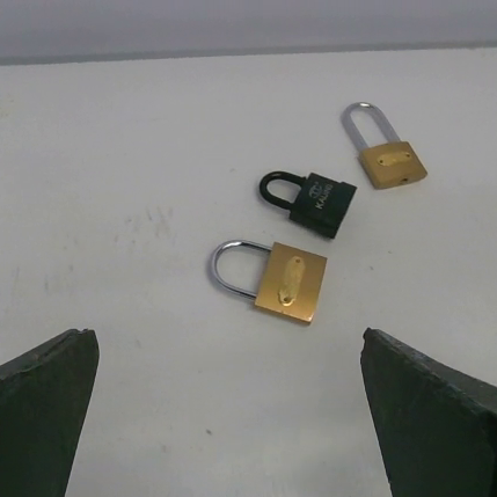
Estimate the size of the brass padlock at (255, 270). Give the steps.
True size ≈ 9.9 cm
Edge pixels: (211, 257), (319, 291)
Size in pixels = √((319 - 211)² + (291 - 257)²) = 113 px
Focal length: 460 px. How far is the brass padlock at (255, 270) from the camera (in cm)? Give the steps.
Distance from the camera = focal length × true size / size in pixels = 460 × 9.9 / 113 = 40.3 cm
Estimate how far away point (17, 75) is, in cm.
50.4
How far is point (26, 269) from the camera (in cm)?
39.6
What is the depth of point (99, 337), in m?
0.372
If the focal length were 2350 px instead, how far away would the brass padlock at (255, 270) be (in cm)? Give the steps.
Distance from the camera = focal length × true size / size in pixels = 2350 × 9.9 / 113 = 205.9 cm
